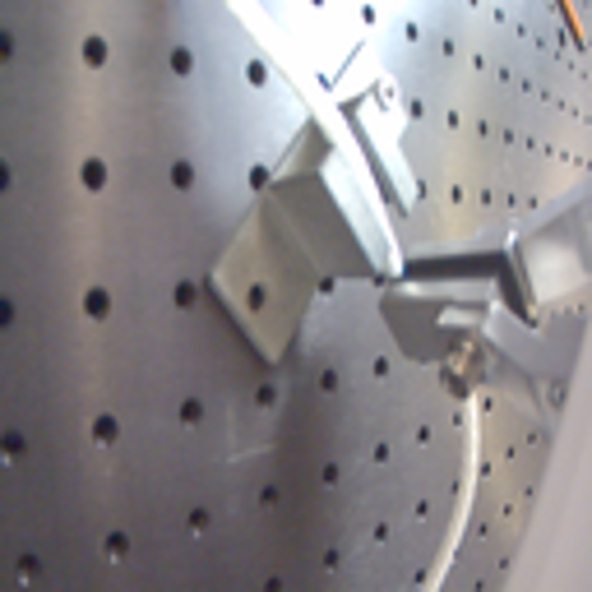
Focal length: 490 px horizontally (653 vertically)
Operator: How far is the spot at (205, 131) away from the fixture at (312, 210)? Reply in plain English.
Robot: Just about 0.034 m.
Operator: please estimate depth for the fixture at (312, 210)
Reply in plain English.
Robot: Around 0.134 m.
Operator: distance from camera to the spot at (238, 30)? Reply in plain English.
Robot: Roughly 0.137 m from the viewpoint.
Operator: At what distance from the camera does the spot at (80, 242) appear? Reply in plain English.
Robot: Its depth is about 0.112 m.
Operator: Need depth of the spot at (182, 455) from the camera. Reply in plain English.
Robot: Close to 0.130 m.
